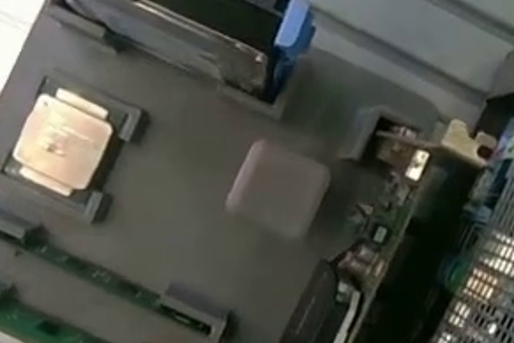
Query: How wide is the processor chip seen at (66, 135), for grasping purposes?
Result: 4.3 centimetres
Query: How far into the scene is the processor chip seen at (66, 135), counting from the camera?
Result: 35.6 centimetres
